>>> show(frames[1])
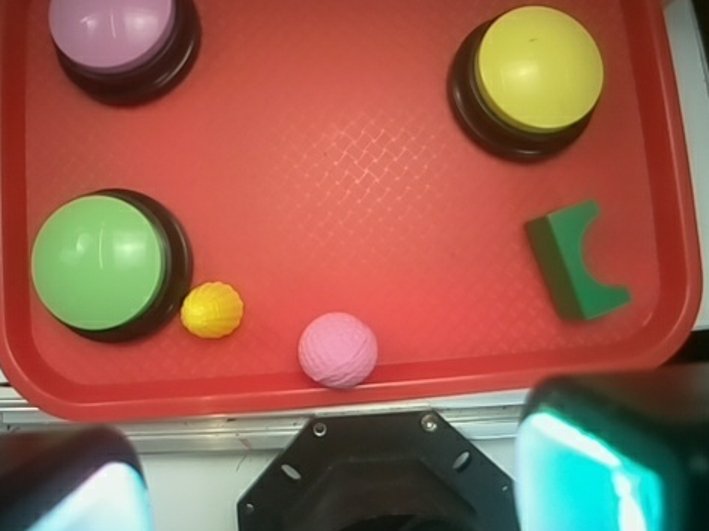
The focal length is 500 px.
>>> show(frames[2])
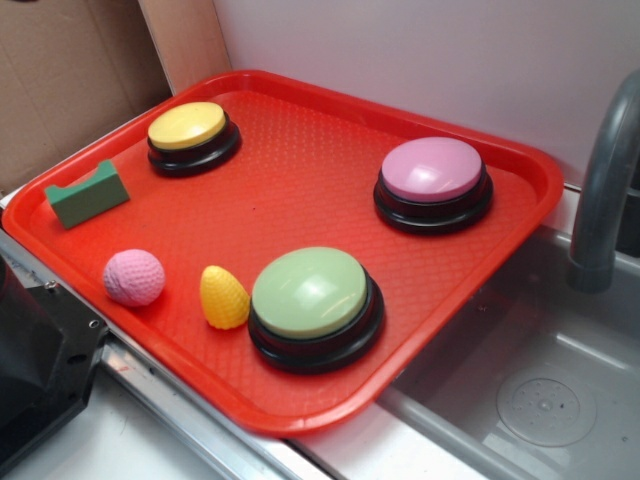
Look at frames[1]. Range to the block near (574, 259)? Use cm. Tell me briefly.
The camera is separated from the block near (574, 259) by 27.5 cm.
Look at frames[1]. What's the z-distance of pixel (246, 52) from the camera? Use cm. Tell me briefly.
The camera sees pixel (246, 52) at a depth of 29.9 cm.
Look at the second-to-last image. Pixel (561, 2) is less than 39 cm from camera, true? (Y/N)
Y.
